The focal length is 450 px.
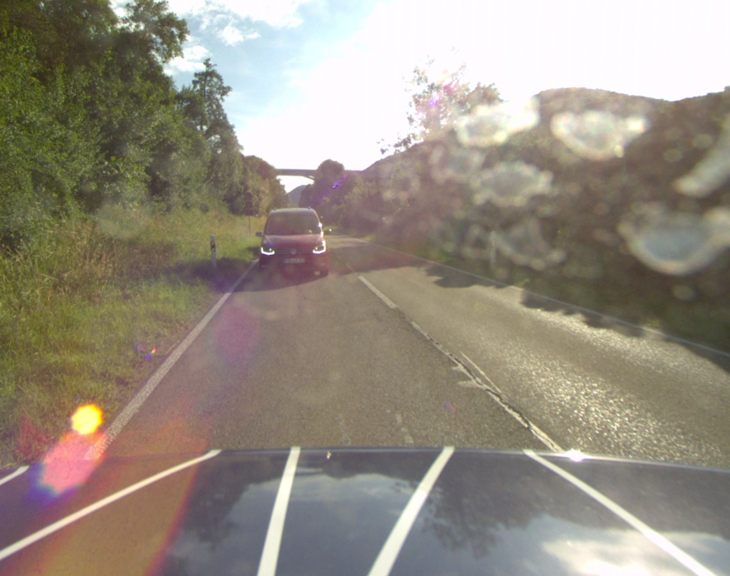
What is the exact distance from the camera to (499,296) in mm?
9734

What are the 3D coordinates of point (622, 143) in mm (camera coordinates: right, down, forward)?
(6941, -4085, 13360)

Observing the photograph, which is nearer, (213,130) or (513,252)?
(513,252)

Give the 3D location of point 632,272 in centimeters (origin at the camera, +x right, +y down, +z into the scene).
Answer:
(635, -50, 1232)

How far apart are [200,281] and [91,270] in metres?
2.42

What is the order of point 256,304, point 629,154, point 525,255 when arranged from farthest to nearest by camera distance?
point 525,255, point 629,154, point 256,304

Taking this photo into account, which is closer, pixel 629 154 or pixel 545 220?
pixel 629 154

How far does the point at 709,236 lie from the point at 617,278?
254 cm

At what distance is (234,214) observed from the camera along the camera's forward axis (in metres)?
39.2

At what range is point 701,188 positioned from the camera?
10.1m

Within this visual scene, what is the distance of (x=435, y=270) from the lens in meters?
13.9

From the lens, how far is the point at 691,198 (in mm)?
10309

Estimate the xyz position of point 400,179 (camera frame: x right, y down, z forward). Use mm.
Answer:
(3113, -10774, 44720)

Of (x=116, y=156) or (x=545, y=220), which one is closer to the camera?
(x=116, y=156)

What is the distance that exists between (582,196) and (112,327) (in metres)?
12.9

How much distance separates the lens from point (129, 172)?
45.3 ft

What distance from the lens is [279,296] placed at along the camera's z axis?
933cm

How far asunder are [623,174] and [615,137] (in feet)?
6.98

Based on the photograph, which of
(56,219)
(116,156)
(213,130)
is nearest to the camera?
(56,219)

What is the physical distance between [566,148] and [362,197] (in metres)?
32.4

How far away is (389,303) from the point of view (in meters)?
8.62

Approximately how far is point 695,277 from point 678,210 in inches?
57.3

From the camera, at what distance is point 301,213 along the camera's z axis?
1309 centimetres
